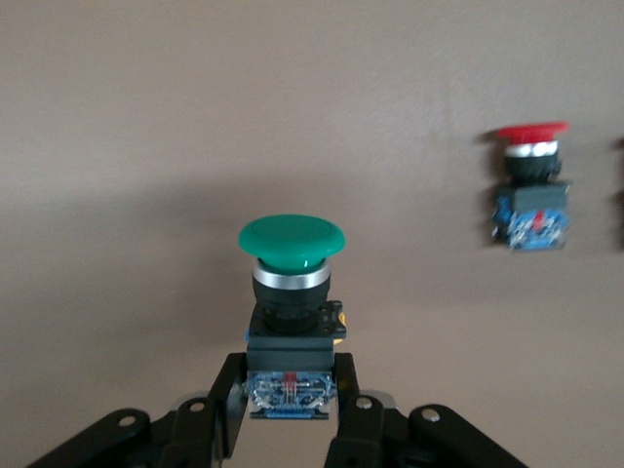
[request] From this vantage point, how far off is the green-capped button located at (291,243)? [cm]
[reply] Its depth is about 13.2 cm.
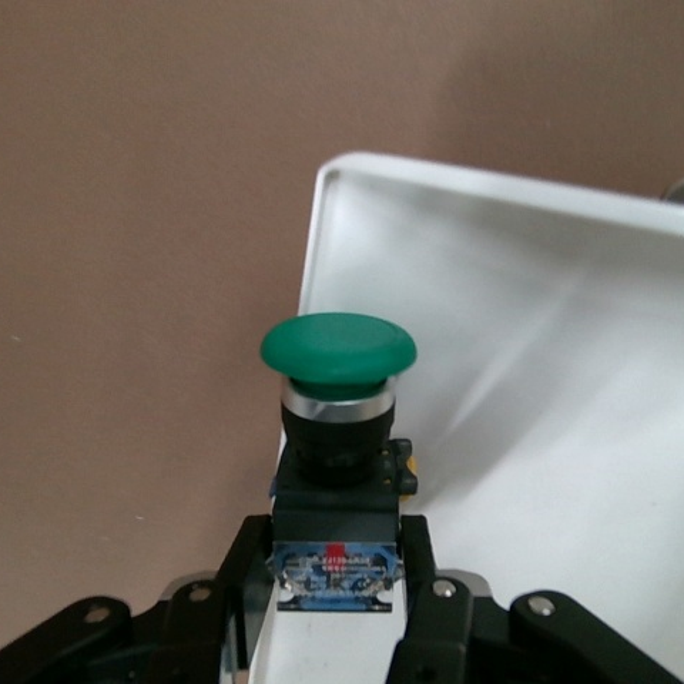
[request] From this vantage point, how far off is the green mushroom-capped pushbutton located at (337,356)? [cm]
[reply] Its depth is about 13.0 cm.
